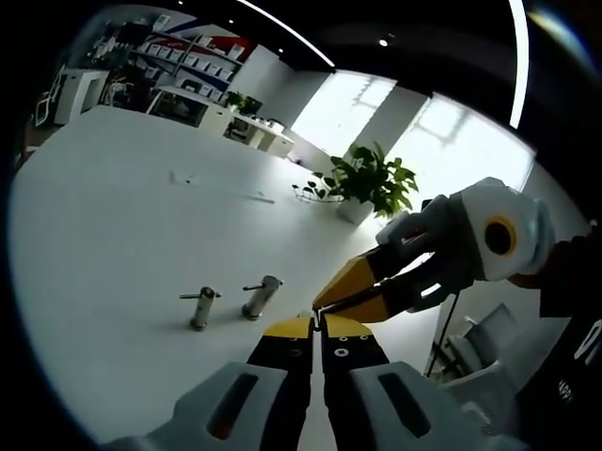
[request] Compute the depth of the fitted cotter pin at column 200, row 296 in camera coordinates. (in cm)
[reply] 14.5
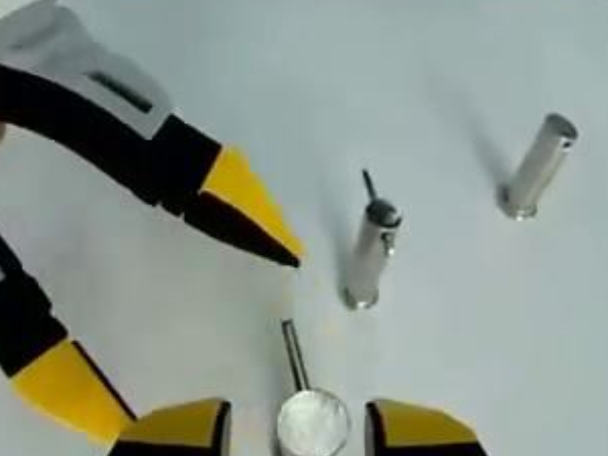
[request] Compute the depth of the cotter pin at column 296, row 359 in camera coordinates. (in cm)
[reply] 17.6
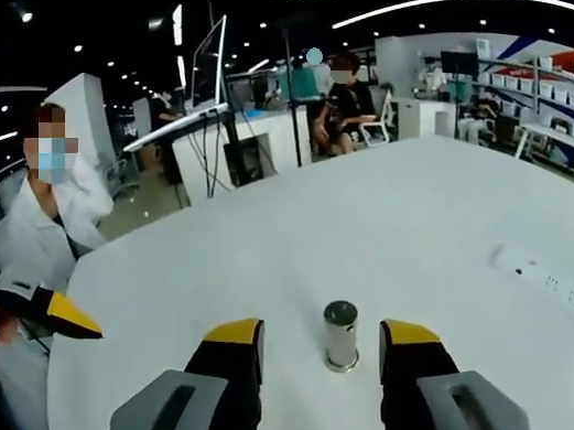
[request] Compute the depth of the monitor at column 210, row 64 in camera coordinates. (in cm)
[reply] 49.9
